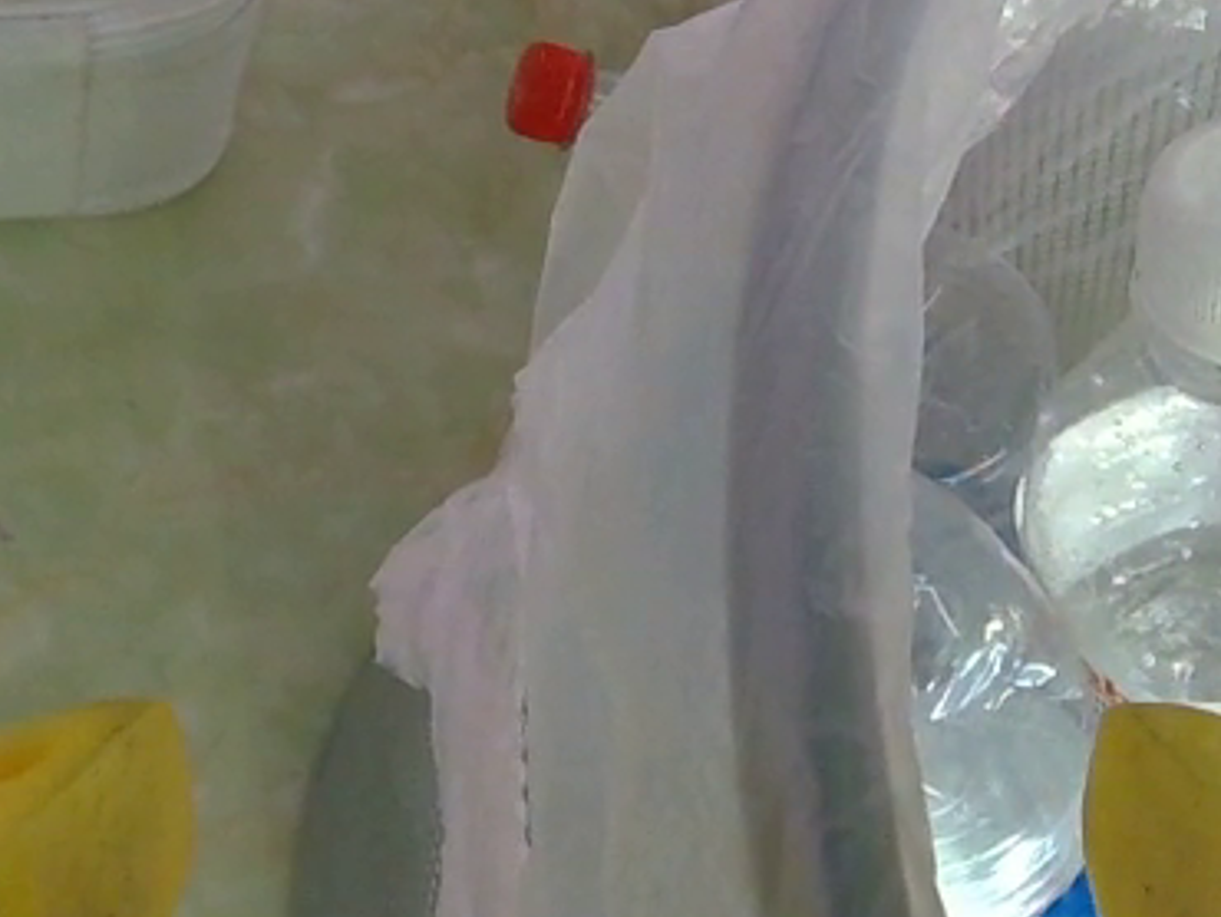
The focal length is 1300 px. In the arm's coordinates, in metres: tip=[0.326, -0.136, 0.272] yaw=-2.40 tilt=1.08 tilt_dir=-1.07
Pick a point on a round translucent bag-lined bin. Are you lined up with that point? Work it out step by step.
Round translucent bag-lined bin: pixel (853, 311)
Where the gripper would land if lowered vertically: (194, 910)
Gap right in the image ≈ 0.008 m
Gap up in the image ≈ 0.022 m
Image right, in the arm's axes = (cos(yaw), sin(yaw)) = (cos(-2.40), sin(-2.40)) = (-0.737, -0.675)
Image up, in the arm's axes = (-sin(yaw), cos(yaw)) = (0.675, -0.737)
Move = gap right * image right + gap up * image up = 0.008 * (-0.737, -0.675) + 0.022 * (0.675, -0.737) = (0.009, -0.022) m
Target = tip + move = (0.326, -0.136) + (0.009, -0.022) = (0.335, -0.158) m
Length of the move = sqrt(0.009^2 + (-0.022)^2) = 0.024 m
Lined up (within 0.02 m)? 0.024 >= 0.02, so no
